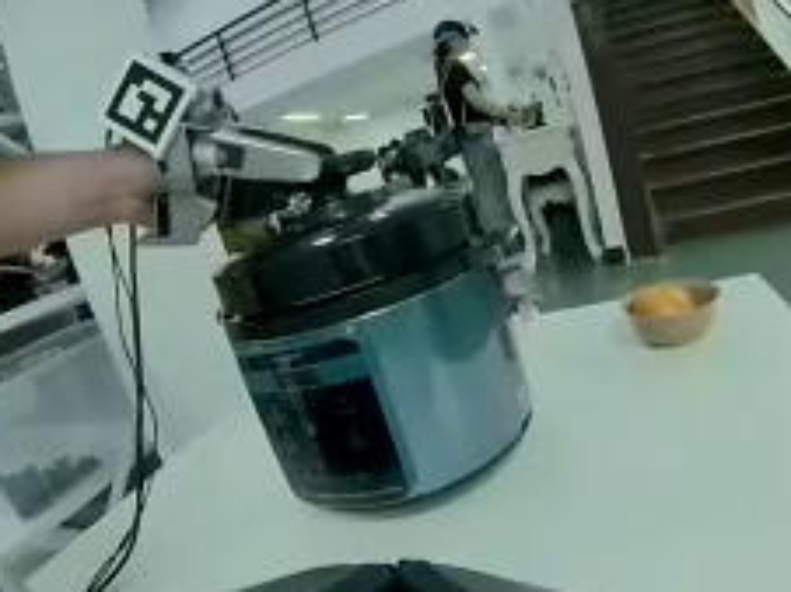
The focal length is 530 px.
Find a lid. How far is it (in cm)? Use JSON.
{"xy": [369, 239], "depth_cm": 36.8}
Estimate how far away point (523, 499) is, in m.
0.411
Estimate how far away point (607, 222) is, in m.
2.567
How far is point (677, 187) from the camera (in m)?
2.706
